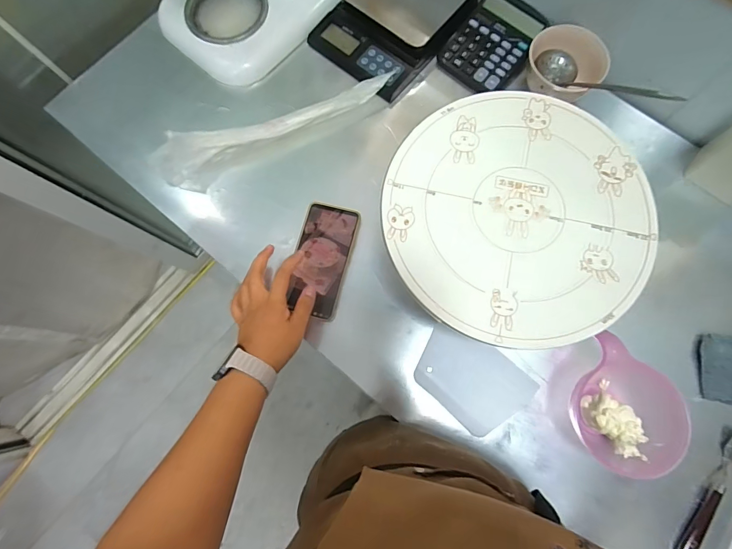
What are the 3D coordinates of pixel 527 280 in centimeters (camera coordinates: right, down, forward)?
(16.8, 0.6, 39.6)

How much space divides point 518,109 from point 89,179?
101.4cm

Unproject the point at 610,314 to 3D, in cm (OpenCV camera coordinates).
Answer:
(24.7, 4.0, 38.5)

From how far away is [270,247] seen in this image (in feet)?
1.717

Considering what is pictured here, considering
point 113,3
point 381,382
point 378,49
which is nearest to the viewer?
point 381,382

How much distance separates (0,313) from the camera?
1.001 meters

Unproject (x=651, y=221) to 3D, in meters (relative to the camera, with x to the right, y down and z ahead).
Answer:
(0.306, -0.057, 0.403)

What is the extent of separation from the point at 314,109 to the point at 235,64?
19.8 centimetres

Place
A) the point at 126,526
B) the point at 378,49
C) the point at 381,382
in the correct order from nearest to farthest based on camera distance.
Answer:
the point at 126,526
the point at 381,382
the point at 378,49

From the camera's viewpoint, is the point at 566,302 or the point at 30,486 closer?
the point at 566,302

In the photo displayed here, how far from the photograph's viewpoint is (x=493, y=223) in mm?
412

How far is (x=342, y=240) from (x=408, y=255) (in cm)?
16.6

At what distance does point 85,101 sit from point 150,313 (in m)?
0.877

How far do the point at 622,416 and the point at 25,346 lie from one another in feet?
4.619

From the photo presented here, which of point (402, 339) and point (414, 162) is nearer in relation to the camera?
point (414, 162)

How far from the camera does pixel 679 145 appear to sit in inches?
22.79

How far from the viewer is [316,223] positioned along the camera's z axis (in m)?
0.561

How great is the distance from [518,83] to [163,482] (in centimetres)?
72.5

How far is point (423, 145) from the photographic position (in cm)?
43.3

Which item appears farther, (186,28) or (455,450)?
(186,28)

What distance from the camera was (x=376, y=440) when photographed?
45.1 centimetres

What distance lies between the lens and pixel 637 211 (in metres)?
0.408

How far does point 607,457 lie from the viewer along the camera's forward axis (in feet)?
1.561
